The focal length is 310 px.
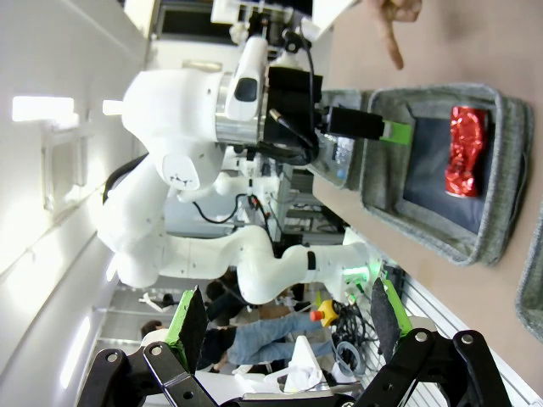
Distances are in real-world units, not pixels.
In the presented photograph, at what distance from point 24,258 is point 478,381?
2570 millimetres

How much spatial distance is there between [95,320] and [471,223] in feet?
12.607

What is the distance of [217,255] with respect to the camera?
2.685ft

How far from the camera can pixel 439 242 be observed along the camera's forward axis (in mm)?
374

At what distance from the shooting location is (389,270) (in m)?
0.751

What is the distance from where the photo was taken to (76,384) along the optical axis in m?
2.358

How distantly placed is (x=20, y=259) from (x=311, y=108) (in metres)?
2.392

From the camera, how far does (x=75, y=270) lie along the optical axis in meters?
2.744

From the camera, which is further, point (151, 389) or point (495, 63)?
point (495, 63)

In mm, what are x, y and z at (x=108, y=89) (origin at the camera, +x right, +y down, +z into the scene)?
(-2123, -1599, 3496)

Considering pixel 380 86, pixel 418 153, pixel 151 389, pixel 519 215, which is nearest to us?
pixel 151 389

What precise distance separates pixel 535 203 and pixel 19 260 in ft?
8.570

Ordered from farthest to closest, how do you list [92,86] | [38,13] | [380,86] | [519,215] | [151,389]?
[92,86] > [38,13] > [380,86] > [519,215] > [151,389]

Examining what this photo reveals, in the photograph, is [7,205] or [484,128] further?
[7,205]

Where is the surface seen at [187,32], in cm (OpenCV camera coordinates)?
(-161.9, -353.9, 532.7)

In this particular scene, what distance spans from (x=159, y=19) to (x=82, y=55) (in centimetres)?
352.9

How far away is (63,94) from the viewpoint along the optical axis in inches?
90.77

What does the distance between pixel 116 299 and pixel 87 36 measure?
10.757 ft

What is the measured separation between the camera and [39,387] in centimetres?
170.1

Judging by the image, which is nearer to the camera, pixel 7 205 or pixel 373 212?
pixel 373 212

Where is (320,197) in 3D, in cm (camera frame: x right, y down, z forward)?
(15.7, -4.0, 95.7)

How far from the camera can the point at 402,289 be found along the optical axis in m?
0.748

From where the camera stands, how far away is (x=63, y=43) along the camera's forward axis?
209.6 cm
